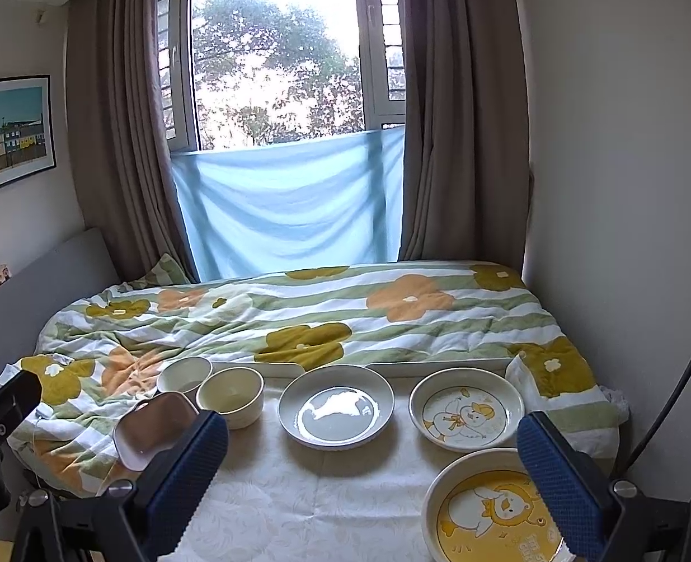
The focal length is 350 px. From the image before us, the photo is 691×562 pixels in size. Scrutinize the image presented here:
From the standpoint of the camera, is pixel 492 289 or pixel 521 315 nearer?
pixel 521 315

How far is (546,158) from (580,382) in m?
0.973

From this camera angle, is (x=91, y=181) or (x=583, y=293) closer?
(x=583, y=293)

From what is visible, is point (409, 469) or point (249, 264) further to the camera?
point (249, 264)

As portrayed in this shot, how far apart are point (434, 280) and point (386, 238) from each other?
514 millimetres

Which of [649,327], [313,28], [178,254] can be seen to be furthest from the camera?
[178,254]

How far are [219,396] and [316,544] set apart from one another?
0.303 m

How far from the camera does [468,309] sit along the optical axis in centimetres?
109.9

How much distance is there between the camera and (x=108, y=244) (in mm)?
1544

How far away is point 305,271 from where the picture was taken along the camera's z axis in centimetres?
147.2

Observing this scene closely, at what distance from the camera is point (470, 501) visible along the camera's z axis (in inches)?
13.21

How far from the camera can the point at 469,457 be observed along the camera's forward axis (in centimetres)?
36.6

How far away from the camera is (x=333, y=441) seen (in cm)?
46.5

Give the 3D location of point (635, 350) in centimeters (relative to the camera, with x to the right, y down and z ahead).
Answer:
(79.8, 16.9, 67.9)

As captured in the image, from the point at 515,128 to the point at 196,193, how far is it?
5.209 feet

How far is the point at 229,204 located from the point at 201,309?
63.4 centimetres

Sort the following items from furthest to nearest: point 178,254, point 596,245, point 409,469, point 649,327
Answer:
point 178,254
point 596,245
point 649,327
point 409,469

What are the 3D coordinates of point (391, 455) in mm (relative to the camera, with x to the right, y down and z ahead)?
(62, 244, 432)

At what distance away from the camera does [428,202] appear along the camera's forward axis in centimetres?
150.4

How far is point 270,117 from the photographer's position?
156.6cm

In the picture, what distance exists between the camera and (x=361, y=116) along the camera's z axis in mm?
1560

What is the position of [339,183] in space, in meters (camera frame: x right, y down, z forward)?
(-0.034, -0.477, 1.639)

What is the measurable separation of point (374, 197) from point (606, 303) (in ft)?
3.806
